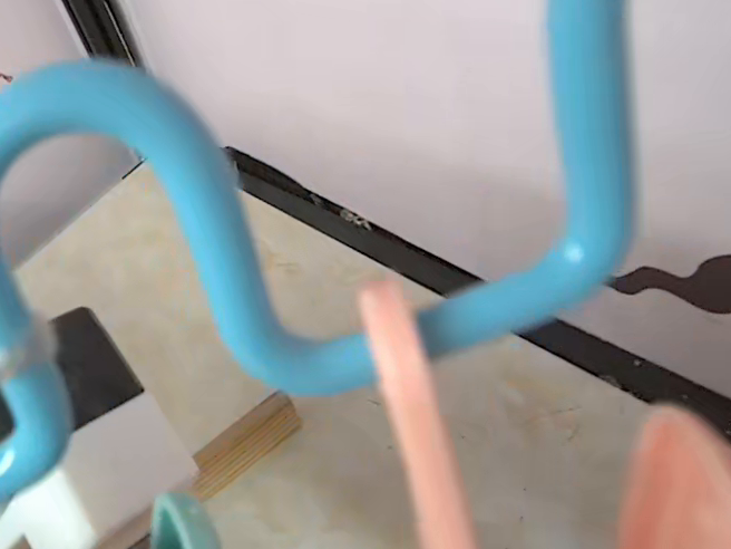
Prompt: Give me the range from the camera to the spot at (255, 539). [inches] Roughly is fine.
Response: I'd estimate 18 in.

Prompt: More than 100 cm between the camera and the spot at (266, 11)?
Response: no

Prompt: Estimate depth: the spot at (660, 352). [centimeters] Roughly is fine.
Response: Estimated at 50 cm.

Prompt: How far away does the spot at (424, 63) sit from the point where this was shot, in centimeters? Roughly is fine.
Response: The camera is 48 cm from the spot at (424, 63).

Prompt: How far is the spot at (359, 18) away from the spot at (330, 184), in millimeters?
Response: Just about 169 mm.

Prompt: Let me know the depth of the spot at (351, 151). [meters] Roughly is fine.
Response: 0.59 m from the camera.

